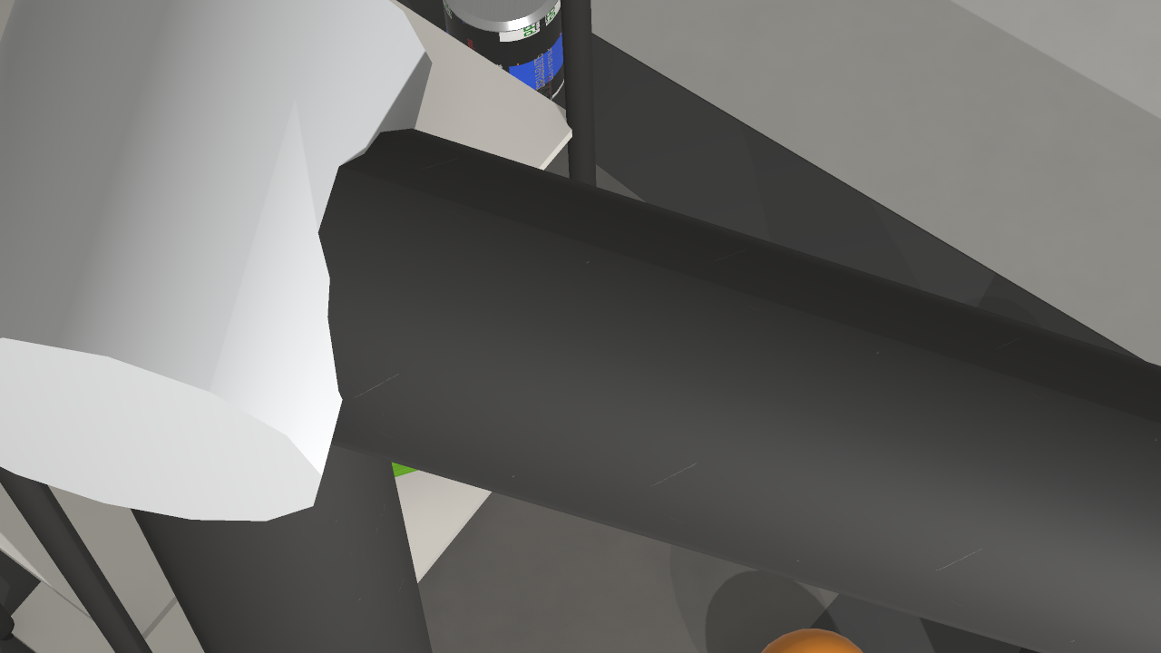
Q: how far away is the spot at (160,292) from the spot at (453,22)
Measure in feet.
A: 3 feet
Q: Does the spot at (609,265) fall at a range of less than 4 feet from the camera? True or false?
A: true
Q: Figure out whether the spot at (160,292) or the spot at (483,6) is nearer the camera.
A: the spot at (160,292)
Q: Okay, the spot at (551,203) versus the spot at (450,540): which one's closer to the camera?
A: the spot at (551,203)
